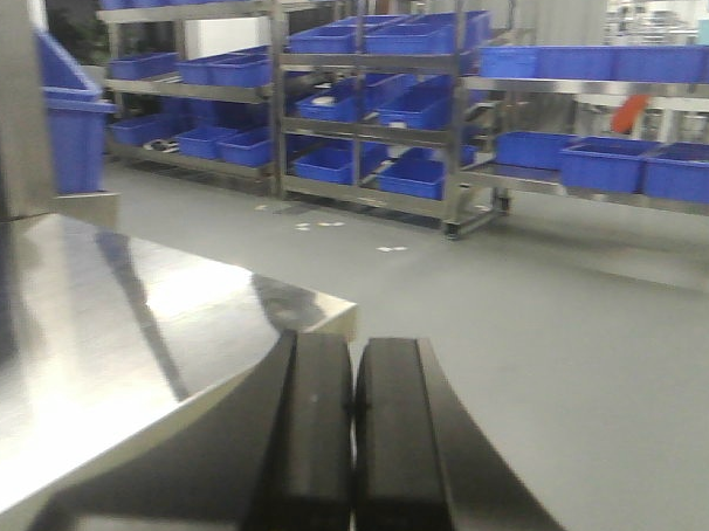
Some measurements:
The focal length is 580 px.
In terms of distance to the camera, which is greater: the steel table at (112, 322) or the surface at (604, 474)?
surface at (604, 474)

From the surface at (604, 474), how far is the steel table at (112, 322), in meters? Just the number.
1.30

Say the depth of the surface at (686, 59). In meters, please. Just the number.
2.23

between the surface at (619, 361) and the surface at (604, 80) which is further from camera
surface at (604, 80)

